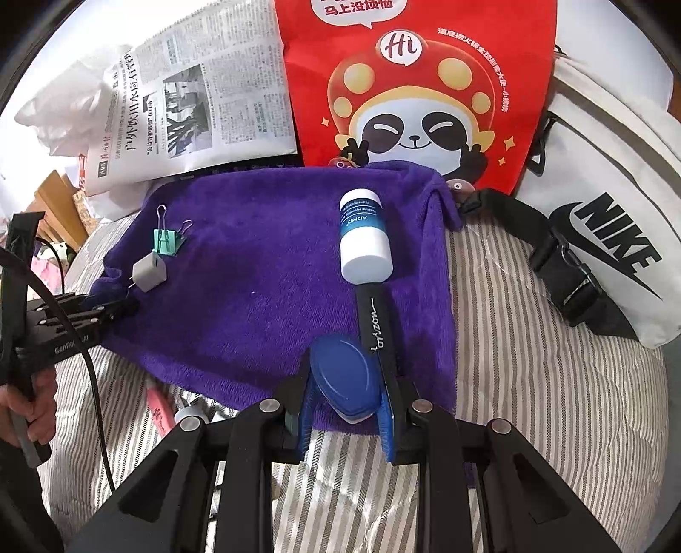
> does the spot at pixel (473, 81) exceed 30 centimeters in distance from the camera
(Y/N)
N
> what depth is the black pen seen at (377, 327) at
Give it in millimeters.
about 165 millimeters
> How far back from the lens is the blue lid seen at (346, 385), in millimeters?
about 92 millimeters
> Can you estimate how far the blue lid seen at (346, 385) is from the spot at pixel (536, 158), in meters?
about 0.256 meters
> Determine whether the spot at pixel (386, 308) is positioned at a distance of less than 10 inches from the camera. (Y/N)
Y
